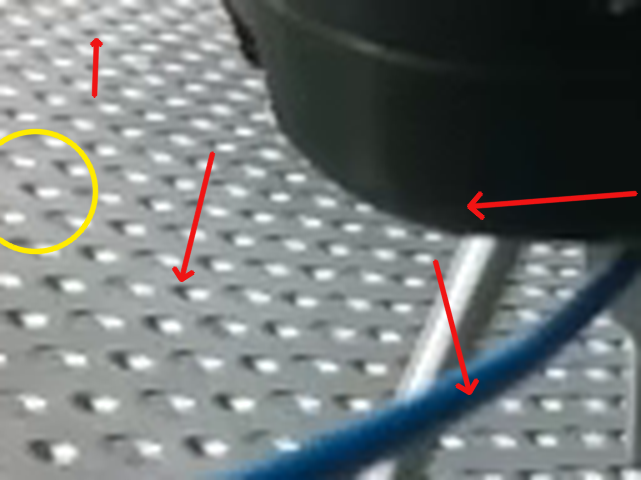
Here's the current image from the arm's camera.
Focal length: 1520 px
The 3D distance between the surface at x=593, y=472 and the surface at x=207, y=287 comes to 91 mm.
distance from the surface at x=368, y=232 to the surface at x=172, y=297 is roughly 92 mm
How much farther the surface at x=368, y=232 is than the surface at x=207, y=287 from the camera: 71 mm.
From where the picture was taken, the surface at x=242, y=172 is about 414 mm away.
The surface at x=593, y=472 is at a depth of 317 mm.
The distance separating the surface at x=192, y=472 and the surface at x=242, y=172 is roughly 163 mm.
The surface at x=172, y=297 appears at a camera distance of 324 mm.
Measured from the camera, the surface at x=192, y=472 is 261 mm away.
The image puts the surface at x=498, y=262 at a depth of 193 mm.
